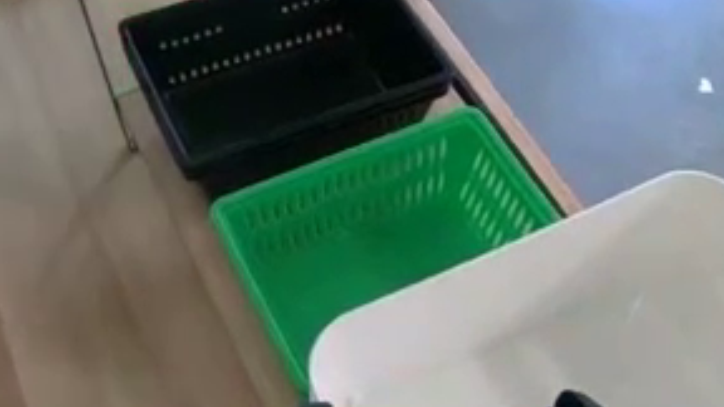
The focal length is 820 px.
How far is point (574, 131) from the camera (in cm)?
182.2
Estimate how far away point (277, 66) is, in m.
0.515
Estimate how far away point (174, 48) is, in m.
0.479
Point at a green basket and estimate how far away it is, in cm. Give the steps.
Location: (403, 207)
Opposite edges: (254, 301), (496, 135)
Apparent size = sqrt((496 - 254)**2 + (301 - 135)**2) = 293 px
Real size ~ 15.5 cm
Depth = focal length * real size / apparent size = 820 * 15.5 / 293 = 43.4 cm
